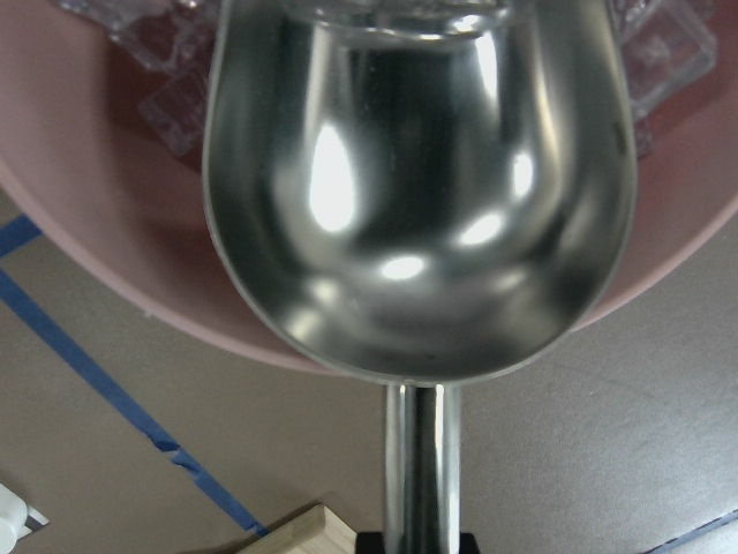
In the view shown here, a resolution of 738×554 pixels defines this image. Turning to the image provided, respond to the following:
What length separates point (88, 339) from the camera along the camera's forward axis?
0.23 m

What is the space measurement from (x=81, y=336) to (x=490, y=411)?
0.676 ft

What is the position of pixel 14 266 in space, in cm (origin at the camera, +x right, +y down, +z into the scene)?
(-14.4, -0.4, 21.6)

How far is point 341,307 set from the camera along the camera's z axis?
0.11 meters

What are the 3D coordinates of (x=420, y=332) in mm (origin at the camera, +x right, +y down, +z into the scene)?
(10, 12, 110)

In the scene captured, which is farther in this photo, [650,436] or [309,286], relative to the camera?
[650,436]

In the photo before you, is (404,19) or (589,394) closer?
(404,19)

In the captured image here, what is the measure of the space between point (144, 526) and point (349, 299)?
25.1cm

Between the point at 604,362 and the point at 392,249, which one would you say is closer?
the point at 392,249

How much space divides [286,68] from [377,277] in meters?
0.05

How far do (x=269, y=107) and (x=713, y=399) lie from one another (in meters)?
0.32

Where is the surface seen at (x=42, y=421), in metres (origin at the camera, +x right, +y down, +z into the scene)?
(-0.155, 0.069, 0.250)

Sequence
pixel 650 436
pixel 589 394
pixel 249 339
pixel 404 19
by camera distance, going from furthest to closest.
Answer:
pixel 650 436
pixel 589 394
pixel 249 339
pixel 404 19

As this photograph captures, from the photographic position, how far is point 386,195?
0.12 meters

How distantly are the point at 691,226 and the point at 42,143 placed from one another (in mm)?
168

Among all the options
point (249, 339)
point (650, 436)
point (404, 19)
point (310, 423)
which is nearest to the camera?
point (404, 19)

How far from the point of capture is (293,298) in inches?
4.48

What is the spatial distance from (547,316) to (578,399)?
207mm

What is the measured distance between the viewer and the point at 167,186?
0.16 meters

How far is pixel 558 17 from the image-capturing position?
118 millimetres

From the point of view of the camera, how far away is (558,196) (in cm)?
11.9

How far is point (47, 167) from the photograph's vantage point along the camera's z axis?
12.6cm

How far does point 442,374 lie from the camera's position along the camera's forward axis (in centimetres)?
10.5
